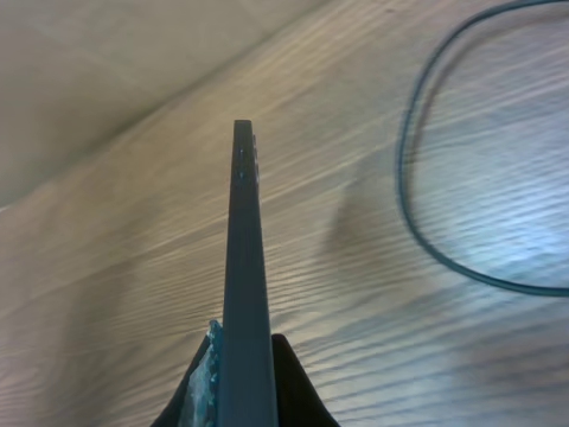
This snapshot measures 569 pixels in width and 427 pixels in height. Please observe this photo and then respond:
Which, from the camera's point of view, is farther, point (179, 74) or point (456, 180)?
point (179, 74)

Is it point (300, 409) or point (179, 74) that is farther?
point (179, 74)

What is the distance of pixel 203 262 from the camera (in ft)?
1.17

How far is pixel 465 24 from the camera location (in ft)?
0.91

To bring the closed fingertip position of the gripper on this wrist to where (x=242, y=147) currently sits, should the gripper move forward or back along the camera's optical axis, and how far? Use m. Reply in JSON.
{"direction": "forward", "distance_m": 0.051}

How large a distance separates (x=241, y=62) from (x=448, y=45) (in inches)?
7.61

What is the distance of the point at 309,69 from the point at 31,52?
255mm

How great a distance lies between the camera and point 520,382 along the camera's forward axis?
22.3cm

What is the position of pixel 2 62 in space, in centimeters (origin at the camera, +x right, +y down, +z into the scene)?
(-26.3, -14.1, 33.9)

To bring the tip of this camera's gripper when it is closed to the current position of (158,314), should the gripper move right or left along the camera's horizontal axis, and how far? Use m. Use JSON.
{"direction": "left", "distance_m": 0.119}

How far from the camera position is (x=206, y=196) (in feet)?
1.22

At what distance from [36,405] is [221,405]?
1.735ft

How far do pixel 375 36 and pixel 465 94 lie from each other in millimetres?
91

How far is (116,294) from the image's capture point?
412mm

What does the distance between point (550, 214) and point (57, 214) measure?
1.778 feet

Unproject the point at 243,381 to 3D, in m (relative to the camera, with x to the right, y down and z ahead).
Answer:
(-0.007, 0.029, 0.067)

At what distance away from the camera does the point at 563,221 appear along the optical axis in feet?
0.75

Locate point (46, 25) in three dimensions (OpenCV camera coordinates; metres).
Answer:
(-0.202, -0.160, 0.312)

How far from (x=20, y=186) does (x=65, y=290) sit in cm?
22.8

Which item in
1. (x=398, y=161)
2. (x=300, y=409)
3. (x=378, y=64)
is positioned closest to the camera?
(x=300, y=409)

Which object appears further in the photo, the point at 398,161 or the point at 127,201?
the point at 127,201

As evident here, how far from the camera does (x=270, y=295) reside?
0.31 metres

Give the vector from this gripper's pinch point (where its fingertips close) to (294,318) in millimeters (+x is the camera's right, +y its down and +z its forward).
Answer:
(14, 47, 205)

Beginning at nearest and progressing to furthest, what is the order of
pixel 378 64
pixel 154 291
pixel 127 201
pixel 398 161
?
1. pixel 398 161
2. pixel 378 64
3. pixel 154 291
4. pixel 127 201

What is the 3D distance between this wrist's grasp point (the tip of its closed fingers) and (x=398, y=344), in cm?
19.0

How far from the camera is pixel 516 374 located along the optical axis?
0.23 meters

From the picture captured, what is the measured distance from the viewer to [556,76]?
0.799 ft
